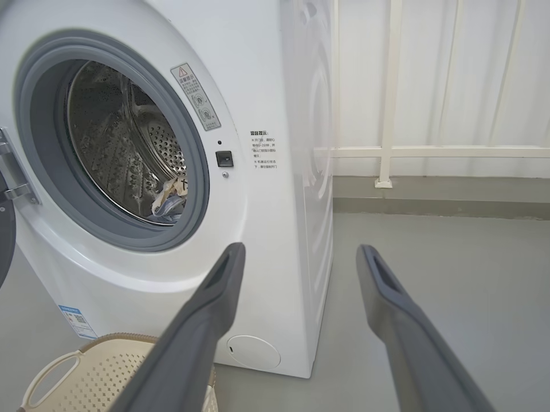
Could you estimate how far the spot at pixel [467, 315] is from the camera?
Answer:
around 624 millimeters
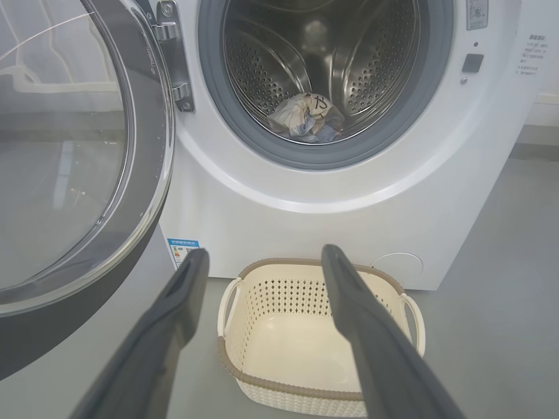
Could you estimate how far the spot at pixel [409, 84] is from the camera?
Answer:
around 396 millimeters
